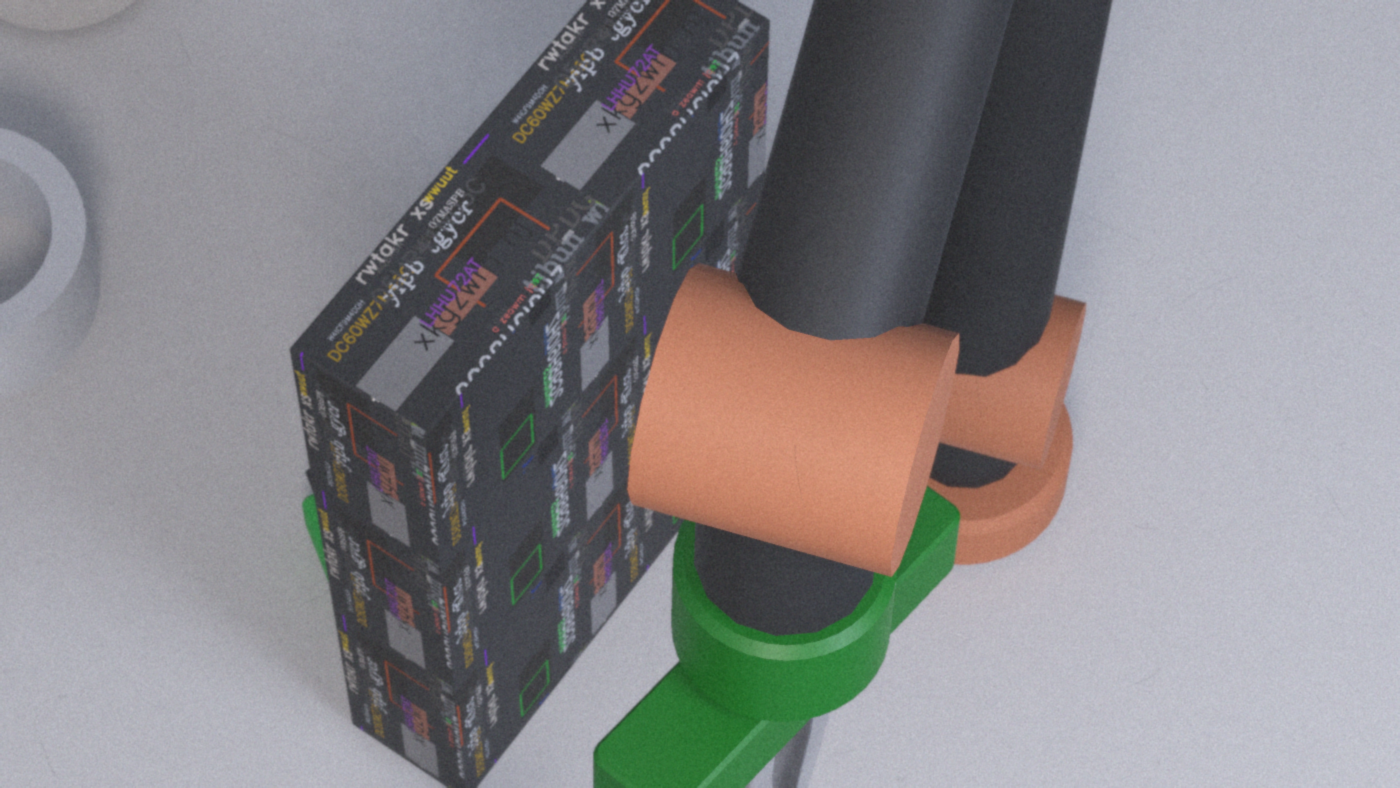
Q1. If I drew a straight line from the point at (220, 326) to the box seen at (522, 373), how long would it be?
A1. around 0.34m

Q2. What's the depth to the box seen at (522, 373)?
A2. around 1.40m

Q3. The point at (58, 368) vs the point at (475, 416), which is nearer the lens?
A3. the point at (475, 416)

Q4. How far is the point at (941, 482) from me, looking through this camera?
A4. around 1.65m

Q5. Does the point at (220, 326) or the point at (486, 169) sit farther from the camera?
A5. the point at (220, 326)

